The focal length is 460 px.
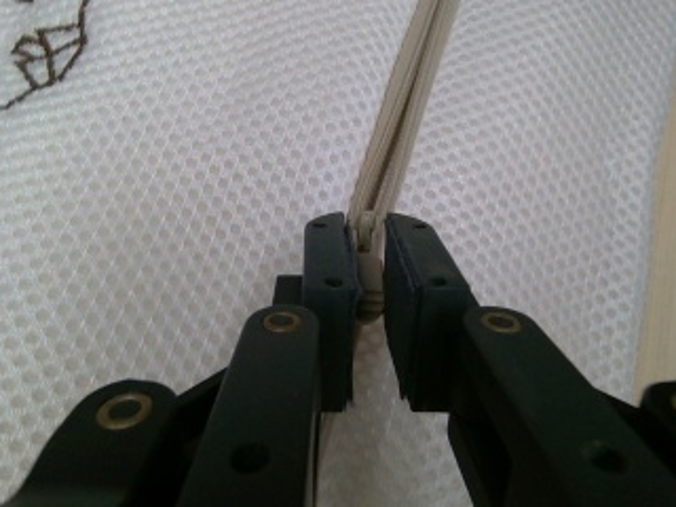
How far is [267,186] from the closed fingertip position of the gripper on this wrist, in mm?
40

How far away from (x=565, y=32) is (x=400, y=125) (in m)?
0.073

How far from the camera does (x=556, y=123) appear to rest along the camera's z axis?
0.479ft

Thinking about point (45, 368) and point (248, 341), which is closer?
point (248, 341)

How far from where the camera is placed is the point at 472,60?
0.148 meters

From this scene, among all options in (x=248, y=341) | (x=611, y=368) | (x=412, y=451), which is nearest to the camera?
(x=248, y=341)

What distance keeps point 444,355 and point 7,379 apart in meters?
0.104

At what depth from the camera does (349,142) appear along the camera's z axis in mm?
128

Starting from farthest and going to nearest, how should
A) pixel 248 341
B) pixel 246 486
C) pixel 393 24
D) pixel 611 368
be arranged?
pixel 393 24
pixel 611 368
pixel 248 341
pixel 246 486

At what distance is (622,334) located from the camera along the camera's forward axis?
0.131m

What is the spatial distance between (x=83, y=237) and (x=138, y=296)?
22 millimetres

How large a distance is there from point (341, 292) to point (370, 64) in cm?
9.3

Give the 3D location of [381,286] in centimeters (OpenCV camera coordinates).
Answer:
(1.0, 0.7, 10.3)

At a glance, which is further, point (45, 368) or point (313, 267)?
point (45, 368)

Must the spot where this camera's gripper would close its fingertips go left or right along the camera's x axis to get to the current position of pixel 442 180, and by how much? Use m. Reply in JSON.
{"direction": "right", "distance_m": 0.021}

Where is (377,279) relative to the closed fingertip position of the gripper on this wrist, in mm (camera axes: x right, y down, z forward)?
(0, 4, -8)

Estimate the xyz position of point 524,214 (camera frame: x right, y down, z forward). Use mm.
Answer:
(56, -12, 137)

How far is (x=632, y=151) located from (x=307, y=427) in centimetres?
14.6

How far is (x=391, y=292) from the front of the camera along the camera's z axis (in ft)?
0.313

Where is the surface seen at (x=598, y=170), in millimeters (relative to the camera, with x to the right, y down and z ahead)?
(82, -26, 144)

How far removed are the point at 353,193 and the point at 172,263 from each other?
0.052 metres

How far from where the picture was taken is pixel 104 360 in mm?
111

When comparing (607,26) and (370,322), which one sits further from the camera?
(607,26)

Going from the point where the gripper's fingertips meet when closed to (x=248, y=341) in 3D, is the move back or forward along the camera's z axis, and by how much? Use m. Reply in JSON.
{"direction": "back", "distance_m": 0.043}

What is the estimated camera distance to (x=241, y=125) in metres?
0.134

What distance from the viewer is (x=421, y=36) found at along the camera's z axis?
148mm

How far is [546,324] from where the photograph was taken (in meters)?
0.129
